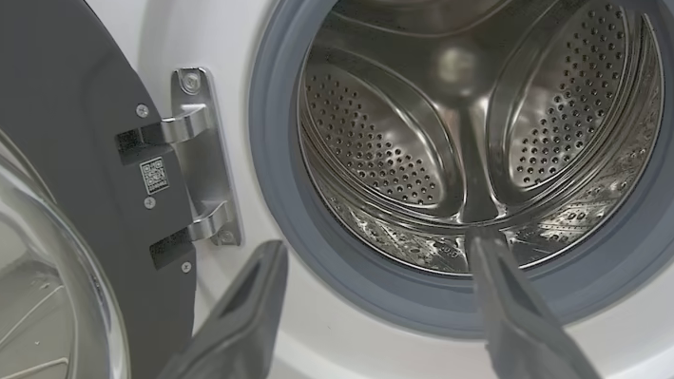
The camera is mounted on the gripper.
[INFO] how much farther the drum at 477,95 is than the spot at 450,355: 0.270 m.
[INFO] range to the spot at 511,131: 0.693 m.
[INFO] front-most of the spot at 529,38, the spot at 27,133: The spot at 27,133.
[INFO] est. distance the spot at 450,355 to the spot at 511,131: 0.404 m.
